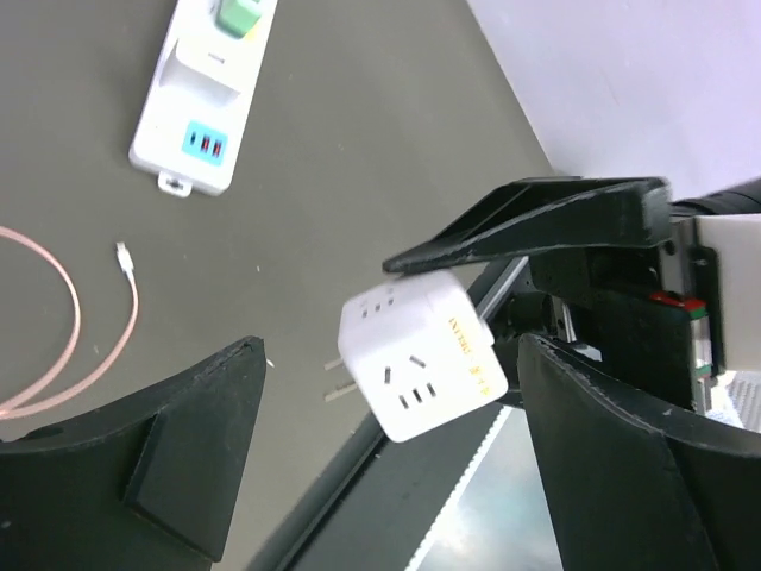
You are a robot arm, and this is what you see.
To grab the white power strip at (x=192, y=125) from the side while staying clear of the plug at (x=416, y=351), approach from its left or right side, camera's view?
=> left
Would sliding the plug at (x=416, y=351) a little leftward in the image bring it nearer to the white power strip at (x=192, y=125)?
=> yes
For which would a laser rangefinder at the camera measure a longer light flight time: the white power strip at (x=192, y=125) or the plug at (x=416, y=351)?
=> the white power strip
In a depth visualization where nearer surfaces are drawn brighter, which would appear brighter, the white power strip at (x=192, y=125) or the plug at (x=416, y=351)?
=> the plug
